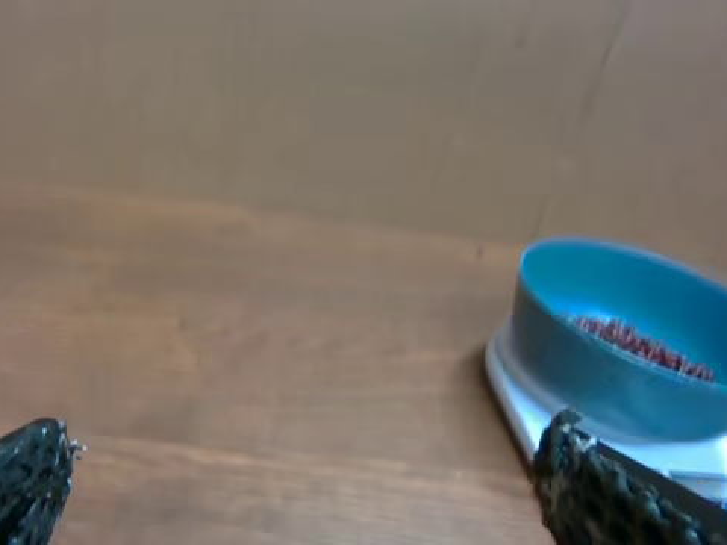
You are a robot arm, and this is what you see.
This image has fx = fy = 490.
gripper lateral delta to the scale located at <711, 467>: right: 25.4 centimeters
end effector tip to the blue bowl located at <586, 277> distance: 37.8 centimeters
the scale located at <711, 467> forward offset from the fingertips along the tool axis: 15.3 centimeters
